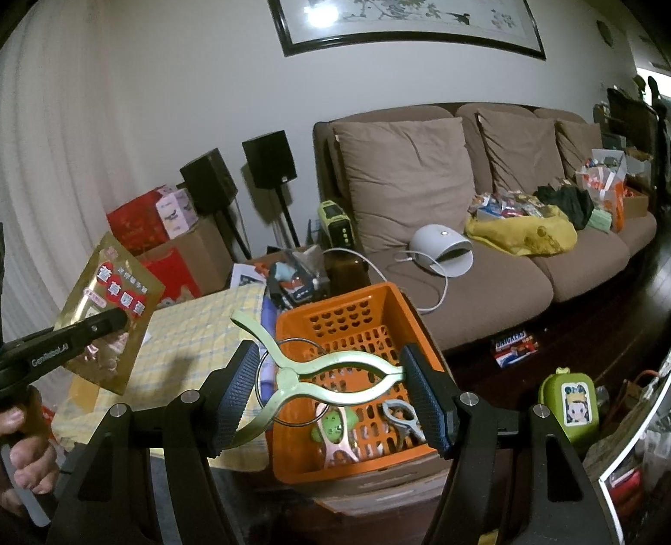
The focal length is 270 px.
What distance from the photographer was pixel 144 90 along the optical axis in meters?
0.808

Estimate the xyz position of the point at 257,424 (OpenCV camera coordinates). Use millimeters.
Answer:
(-32, 63, 94)

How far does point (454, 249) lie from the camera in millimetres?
714

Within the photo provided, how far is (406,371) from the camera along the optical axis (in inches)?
4.15

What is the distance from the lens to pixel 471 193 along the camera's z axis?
0.934 metres

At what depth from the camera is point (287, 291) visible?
0.832 m

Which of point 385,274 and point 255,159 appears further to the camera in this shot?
point 255,159

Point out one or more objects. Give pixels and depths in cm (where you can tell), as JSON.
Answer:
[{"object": "checked cloth", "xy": [193, 329], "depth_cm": 48.8}, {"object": "orange basket", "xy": [396, 303], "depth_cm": 47.0}, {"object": "pale green clip", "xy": [318, 372]}, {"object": "grey clip", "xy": [401, 418], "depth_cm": 34.7}, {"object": "pink-and-green clip", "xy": [336, 433], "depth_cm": 33.2}, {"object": "green case", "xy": [571, 403]}]

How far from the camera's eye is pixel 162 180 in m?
1.062

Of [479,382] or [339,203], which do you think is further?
[339,203]

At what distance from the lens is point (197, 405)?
6.5 cm

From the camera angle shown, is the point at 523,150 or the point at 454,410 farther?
the point at 523,150

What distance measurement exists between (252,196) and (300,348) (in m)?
0.937

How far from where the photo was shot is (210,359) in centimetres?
40.3

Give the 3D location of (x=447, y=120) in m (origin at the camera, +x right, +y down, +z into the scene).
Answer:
(0.484, -0.649, 0.929)

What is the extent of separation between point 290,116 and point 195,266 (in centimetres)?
77.7

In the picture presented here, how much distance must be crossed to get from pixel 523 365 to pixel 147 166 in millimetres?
1886

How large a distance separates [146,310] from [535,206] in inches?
44.15
